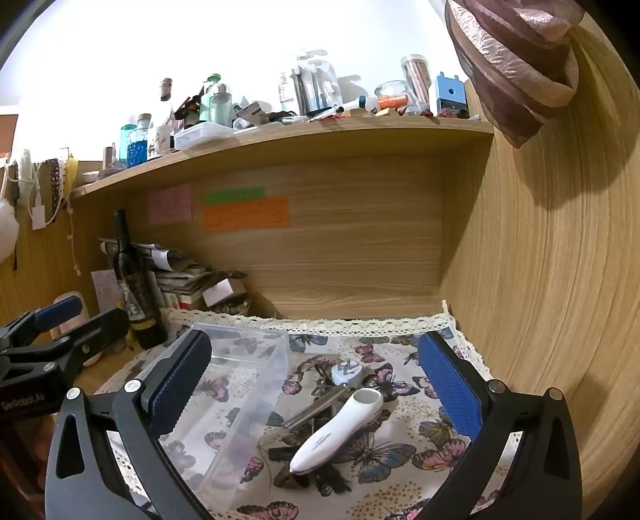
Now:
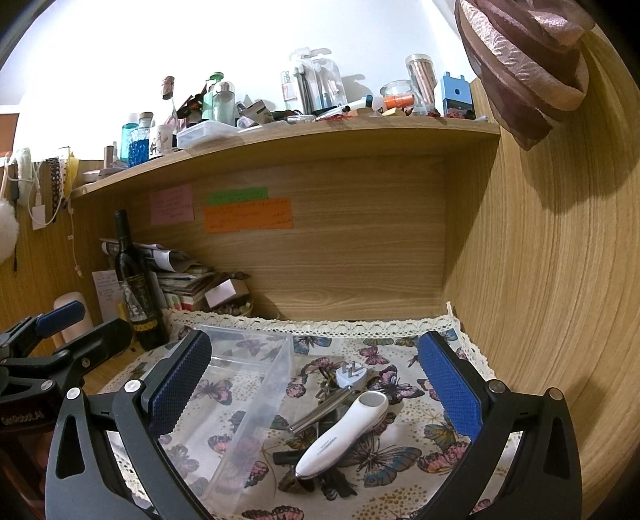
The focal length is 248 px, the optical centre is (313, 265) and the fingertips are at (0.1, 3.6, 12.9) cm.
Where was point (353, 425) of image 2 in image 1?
[348, 421]
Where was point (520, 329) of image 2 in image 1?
[515, 326]
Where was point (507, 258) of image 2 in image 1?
[501, 255]
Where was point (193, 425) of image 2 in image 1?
[190, 421]
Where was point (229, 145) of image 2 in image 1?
[225, 146]
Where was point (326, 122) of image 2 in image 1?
[320, 123]
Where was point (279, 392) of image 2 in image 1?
[275, 389]
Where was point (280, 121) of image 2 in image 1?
[275, 122]
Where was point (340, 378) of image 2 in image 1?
[336, 375]
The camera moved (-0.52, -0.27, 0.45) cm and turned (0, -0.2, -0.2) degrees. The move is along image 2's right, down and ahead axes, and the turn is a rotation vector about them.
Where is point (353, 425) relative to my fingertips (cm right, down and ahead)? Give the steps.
In image 1: (348, 421)
Lens distortion: too large to triangulate
Depth by eye ≈ 21.8 cm
Right of the camera ≈ 4.2 cm
Down from the camera ≈ 16.7 cm
Offset = (right, down, depth) - fingertips = (4.2, 16.7, 21.8) - (0.1, 3.6, 12.9) = (4.1, 13.1, 8.9) cm
Between the fingers? no
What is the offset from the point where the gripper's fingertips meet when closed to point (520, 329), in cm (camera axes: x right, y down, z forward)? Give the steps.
In image 1: (515, 326)
Lens distortion: too large to triangulate
Depth by eye ≈ 19.9 cm
Right of the camera ≈ 23.3 cm
Down from the camera ≈ 7.2 cm
Offset = (right, down, depth) - fingertips = (23.3, 7.2, 19.9) - (0.1, 3.6, 12.9) = (23.2, 3.6, 7.0) cm
Between the fingers? no
